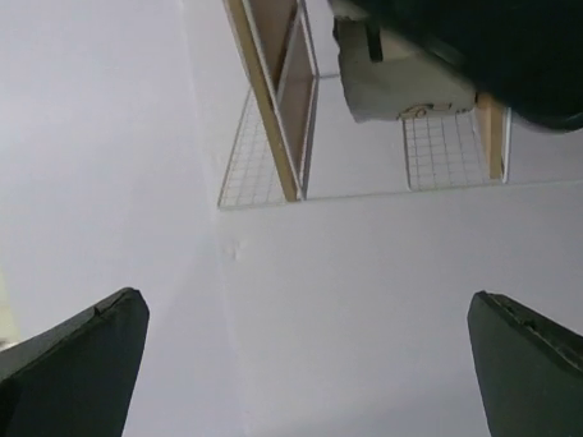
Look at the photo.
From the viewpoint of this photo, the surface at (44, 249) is 34 inches away.
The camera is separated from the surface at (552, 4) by 4 inches.
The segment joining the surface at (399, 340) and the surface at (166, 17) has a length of 21 inches.
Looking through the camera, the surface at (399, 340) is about 30 inches away.
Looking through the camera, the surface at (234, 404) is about 33 inches away.
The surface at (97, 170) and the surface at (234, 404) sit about 16 inches from each other.
